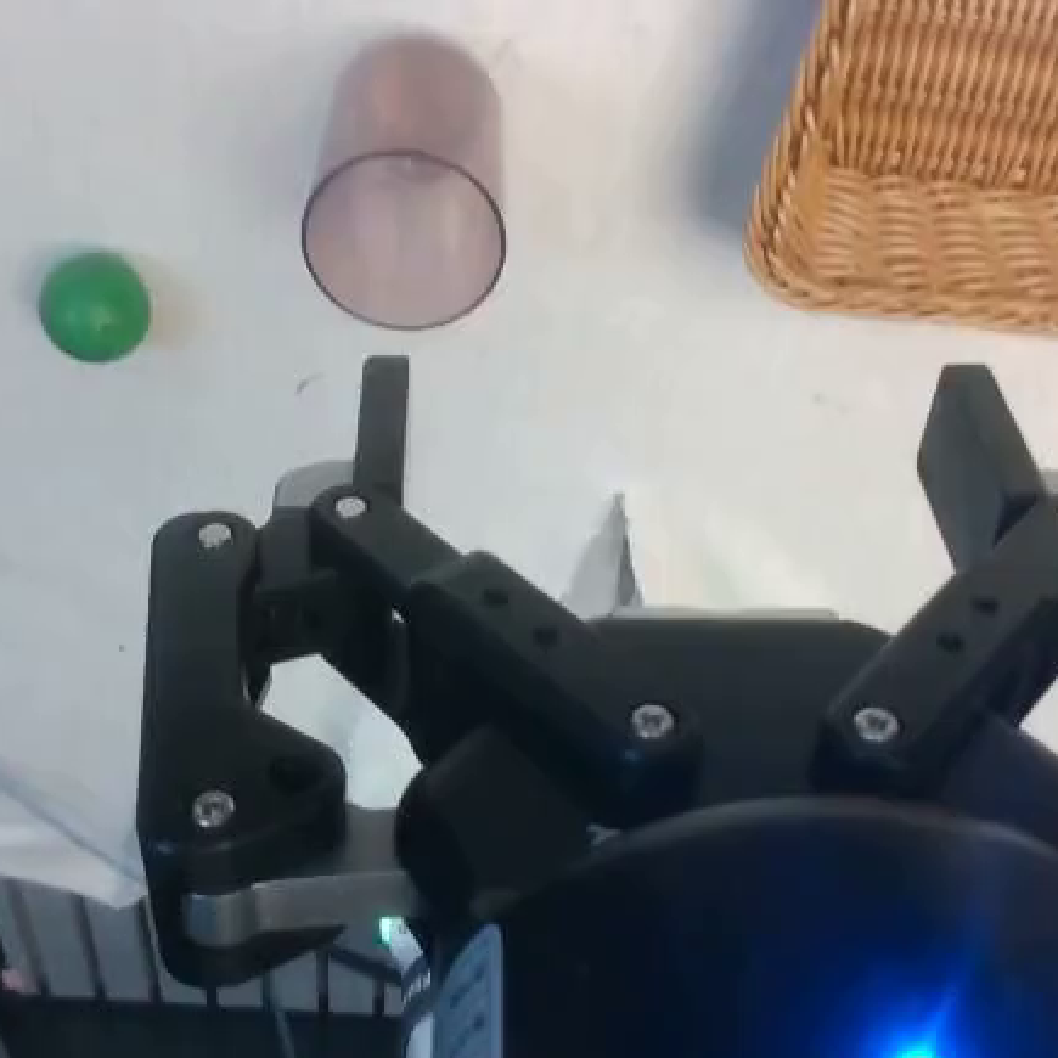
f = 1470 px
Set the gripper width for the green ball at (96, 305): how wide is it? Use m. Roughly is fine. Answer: I'd estimate 0.04 meters.
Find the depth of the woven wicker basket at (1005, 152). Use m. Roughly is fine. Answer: I'd estimate 0.55 meters.
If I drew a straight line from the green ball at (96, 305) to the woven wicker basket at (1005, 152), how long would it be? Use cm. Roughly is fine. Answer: That's roughly 35 centimeters.
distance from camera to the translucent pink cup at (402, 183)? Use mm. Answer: 479 millimeters or so.
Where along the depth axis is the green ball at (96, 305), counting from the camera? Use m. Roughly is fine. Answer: Roughly 0.60 meters from the viewpoint.
